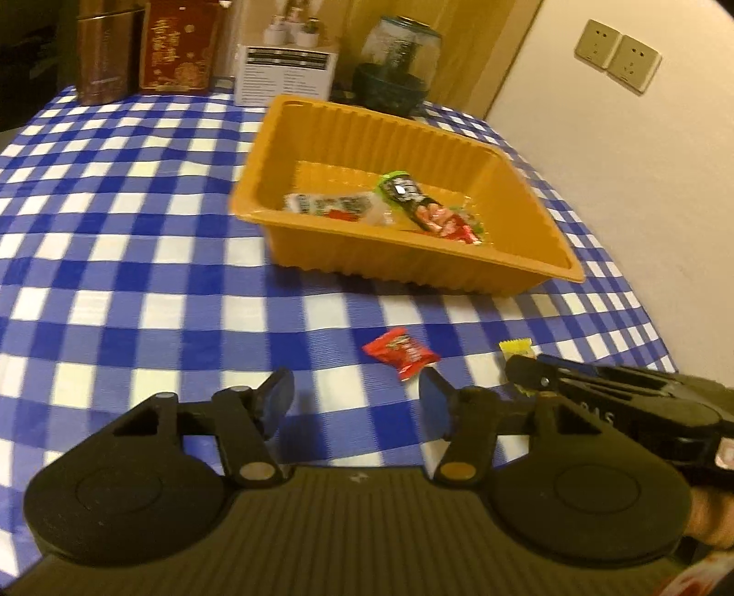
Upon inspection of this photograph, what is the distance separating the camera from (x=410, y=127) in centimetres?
33.5

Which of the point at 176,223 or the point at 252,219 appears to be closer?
the point at 252,219

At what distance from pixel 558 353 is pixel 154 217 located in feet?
1.201

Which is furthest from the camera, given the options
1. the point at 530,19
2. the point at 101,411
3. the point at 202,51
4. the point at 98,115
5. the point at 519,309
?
the point at 530,19

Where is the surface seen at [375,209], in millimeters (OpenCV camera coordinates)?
(14, -64, 268)

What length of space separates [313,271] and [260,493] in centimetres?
20.2

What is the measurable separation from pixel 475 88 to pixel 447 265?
58.2 centimetres

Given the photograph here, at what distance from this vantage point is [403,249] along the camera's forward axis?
0.218 metres

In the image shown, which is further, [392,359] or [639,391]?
[392,359]

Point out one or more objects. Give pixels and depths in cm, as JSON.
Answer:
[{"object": "red candy", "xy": [400, 352], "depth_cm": 21.0}]

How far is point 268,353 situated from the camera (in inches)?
7.87

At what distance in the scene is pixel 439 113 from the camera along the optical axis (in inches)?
23.33

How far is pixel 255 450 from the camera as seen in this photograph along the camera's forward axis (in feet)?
0.219

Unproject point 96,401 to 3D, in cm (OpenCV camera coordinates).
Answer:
(-14.6, 6.2, 14.2)

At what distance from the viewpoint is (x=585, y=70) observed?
0.406m

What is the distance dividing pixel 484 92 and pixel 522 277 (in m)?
0.571

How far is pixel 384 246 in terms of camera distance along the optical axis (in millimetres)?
215

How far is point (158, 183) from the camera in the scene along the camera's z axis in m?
0.266
